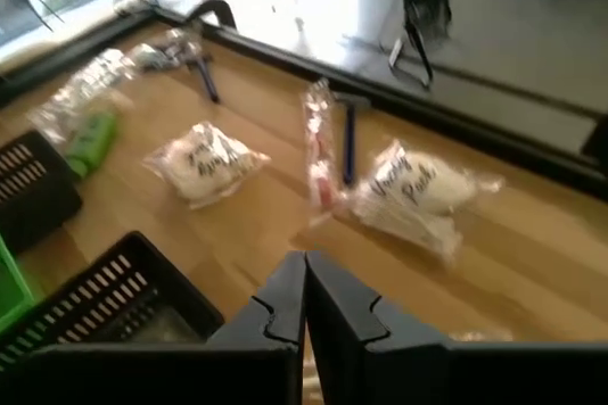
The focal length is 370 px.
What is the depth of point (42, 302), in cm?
25.0
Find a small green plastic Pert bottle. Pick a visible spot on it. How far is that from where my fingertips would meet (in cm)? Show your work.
Where the fingertips would meet: at (310, 263), depth ≈ 10.9 cm
Small green plastic Pert bottle: at (88, 149), depth ≈ 41.1 cm
Ahead = object depth - fingertip depth = 41.1 - 10.9 = 30.2 cm
Right of the fingertips ≈ -21.9 cm
Down from the fingertips ≈ -7.5 cm
Distance = √(ahead² + right² + down²) = √(30.2² + (-21.9)² + (-7.5)²) = 38.1 cm
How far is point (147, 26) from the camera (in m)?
0.646
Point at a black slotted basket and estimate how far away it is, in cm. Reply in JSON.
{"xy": [5, 190], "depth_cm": 40.1}
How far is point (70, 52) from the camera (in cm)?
60.3
